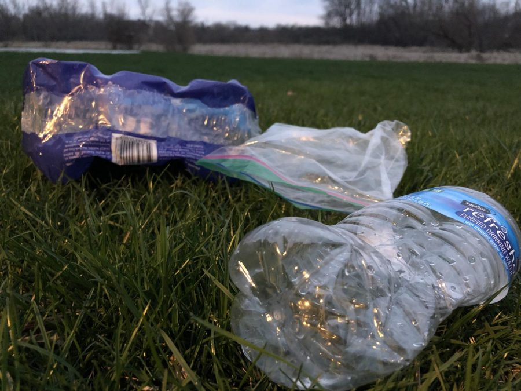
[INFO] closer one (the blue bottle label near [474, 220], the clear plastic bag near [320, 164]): the blue bottle label
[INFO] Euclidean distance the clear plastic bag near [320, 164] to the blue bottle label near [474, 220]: 17 centimetres
